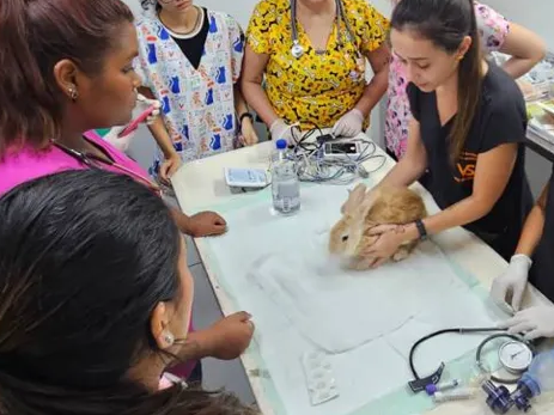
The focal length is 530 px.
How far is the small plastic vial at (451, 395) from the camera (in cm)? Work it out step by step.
Opposite edges: (432, 397), (476, 390)
Actual size: about 9.0 cm
Size in the image = sqrt((476 - 432)^2 + (397 - 390)^2) = 45 px
Distance from the camera = focal length * actual size / size in the image = 530 * 9.0 / 45 = 106.0 cm
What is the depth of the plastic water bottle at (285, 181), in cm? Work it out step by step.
Opposite edges: (282, 138), (287, 214)
Actual size: about 23.6 cm
Size in the image = sqrt((287 - 282)^2 + (214 - 138)^2) = 76 px
Distance from the camera = focal length * actual size / size in the image = 530 * 23.6 / 76 = 164.6 cm
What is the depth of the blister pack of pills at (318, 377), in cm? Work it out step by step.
Opposite edges: (312, 348), (324, 403)
Actual size: about 11.9 cm
Size in the image = sqrt((324 - 312)^2 + (403 - 348)^2) = 56 px
Distance from the camera = focal length * actual size / size in the image = 530 * 11.9 / 56 = 112.6 cm
